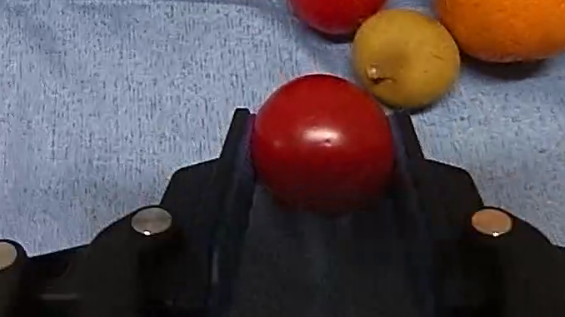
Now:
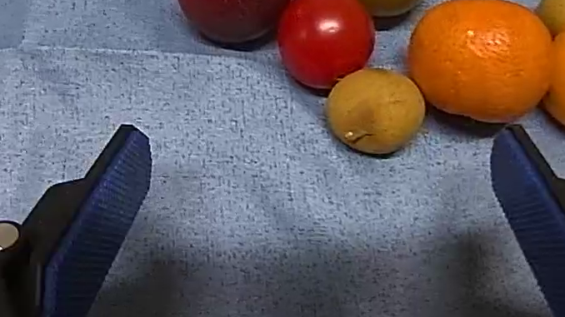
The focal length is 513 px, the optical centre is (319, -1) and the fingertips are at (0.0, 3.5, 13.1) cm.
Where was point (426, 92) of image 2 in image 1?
[457, 36]
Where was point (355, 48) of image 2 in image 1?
out of view
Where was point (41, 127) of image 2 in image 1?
[28, 89]
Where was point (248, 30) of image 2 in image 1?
out of view
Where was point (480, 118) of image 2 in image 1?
[516, 61]
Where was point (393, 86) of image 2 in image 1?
[415, 29]
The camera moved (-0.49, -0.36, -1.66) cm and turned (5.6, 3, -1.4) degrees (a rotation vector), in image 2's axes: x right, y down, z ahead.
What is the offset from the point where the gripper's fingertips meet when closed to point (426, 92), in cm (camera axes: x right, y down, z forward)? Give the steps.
Match in image 1: (457, 36)
Lens distortion: small
With the camera's turn undone = (457, 36) rotated by (-5.6, -3, 1.4) degrees = (428, 89)
Parallax in y = 89 - 92 = -3 px, too small to triangulate
Depth by eye: about 14.0 cm
Right of the camera = (x - centre x) * depth / focal length = (426 - 319) * 14.0 / 513 = 2.9 cm
Down from the camera = (y - centre y) * depth / focal length = (92 - (-1)) * 14.0 / 513 = 2.5 cm
From the fingertips = (right, down, depth) - fingertips = (2.9, 2.5, 14.0) - (0.0, 3.5, 13.1) = (2.9, -1.0, 0.9) cm
Between the fingers? maybe
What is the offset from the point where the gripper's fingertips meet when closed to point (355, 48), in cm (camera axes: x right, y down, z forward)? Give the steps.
Match in image 1: out of view, so can't triangulate
Depth by eye: about 14.6 cm
Right of the camera = (x - centre x) * depth / focal length = (355 - 319) * 14.6 / 513 = 1.0 cm
Down from the camera = (y - centre y) * depth / focal length = (48 - (-1)) * 14.6 / 513 = 1.4 cm
From the fingertips = (right, down, depth) - fingertips = (1.0, 1.4, 14.6) - (0.0, 3.5, 13.1) = (1.0, -2.1, 1.5) cm
Between the fingers? no
